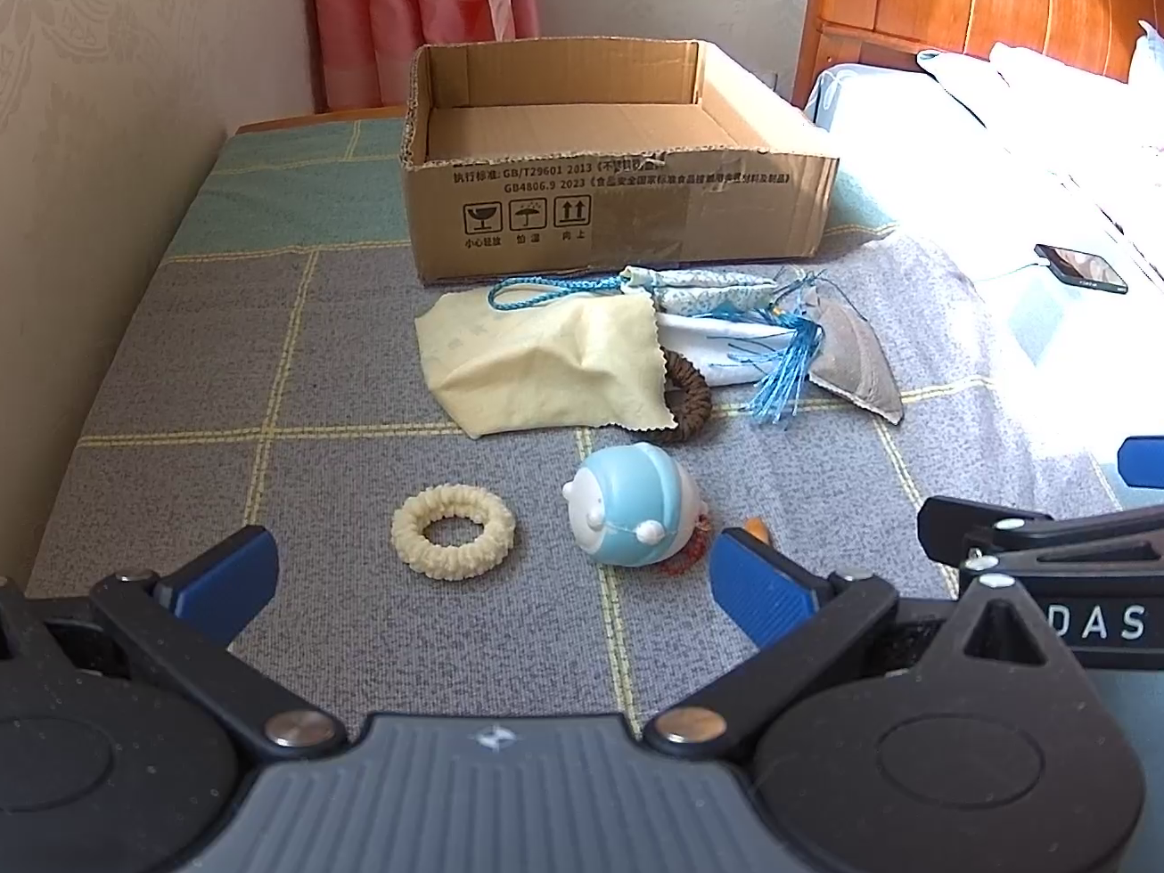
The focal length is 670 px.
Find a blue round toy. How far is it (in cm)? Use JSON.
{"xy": [627, 503], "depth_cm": 22.0}
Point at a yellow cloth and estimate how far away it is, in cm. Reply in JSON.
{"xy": [547, 361], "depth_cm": 28.9}
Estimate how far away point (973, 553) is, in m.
0.12
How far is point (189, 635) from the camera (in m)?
0.07
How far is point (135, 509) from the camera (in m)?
0.27
